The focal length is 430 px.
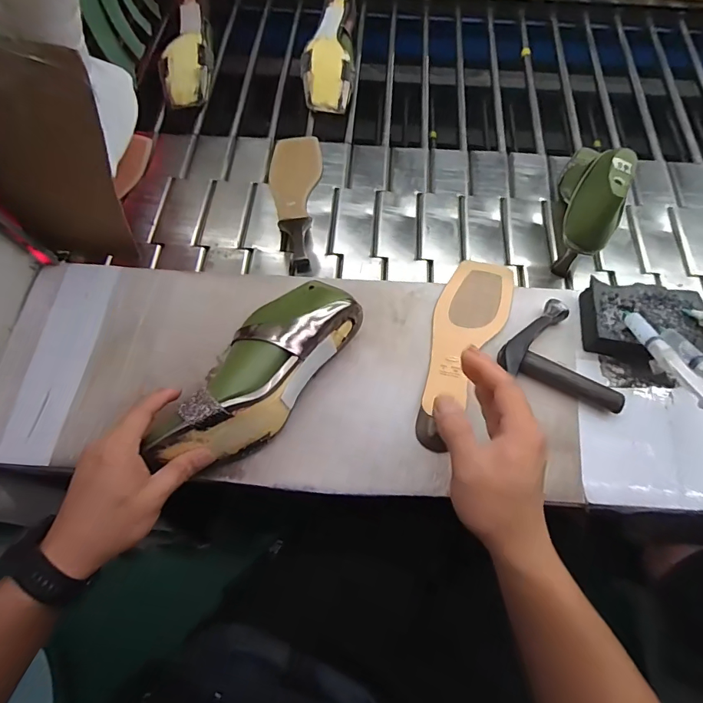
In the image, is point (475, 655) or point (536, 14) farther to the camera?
point (536, 14)

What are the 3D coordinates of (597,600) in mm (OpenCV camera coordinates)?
(613, 620, 1068)

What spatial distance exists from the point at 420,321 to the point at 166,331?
300 millimetres

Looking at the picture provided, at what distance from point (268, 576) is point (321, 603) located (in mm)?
79

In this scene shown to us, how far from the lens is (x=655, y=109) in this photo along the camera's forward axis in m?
0.770

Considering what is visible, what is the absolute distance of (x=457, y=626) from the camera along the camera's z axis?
1.590 feet

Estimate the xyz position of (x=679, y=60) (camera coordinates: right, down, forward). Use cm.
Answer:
(63.1, -56.1, 82.5)

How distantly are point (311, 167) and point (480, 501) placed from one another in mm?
560

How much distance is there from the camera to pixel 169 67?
2.344 feet

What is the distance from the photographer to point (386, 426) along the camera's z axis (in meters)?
0.465

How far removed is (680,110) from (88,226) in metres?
1.001

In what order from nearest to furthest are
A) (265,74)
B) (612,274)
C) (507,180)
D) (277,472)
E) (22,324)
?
(277,472) < (22,324) < (612,274) < (507,180) < (265,74)

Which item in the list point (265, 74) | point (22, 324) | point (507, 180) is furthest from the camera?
point (265, 74)

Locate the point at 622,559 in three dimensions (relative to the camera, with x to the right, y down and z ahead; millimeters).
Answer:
(666, 511, 1054)

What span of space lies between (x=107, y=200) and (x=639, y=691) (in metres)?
0.759

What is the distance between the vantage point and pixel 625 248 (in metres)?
0.626

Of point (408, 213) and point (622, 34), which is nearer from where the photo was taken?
point (408, 213)

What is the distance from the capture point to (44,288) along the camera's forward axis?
522 millimetres

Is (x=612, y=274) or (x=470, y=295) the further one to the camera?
(x=612, y=274)

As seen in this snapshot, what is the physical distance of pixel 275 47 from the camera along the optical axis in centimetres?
81.5

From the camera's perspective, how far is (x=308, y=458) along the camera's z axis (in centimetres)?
45.4

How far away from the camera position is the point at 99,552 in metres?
0.337

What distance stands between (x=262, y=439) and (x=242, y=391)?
0.208 feet
